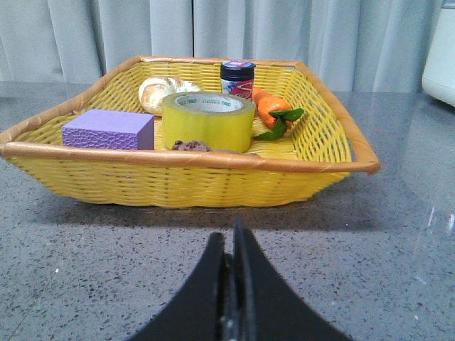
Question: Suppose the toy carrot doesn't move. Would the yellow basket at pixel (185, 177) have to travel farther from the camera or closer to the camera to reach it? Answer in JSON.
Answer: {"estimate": "farther"}

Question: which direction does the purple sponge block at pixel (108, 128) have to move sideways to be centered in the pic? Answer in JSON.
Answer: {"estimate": "right"}

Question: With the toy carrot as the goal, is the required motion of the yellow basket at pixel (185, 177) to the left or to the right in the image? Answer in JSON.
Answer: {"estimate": "right"}

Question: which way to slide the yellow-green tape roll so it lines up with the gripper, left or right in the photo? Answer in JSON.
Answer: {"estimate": "right"}

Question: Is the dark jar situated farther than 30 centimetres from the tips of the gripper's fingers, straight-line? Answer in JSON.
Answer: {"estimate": true}

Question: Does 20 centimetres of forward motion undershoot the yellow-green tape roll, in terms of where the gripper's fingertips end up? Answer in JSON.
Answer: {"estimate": true}

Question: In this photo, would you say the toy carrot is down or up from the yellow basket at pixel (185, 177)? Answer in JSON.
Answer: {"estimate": "up"}

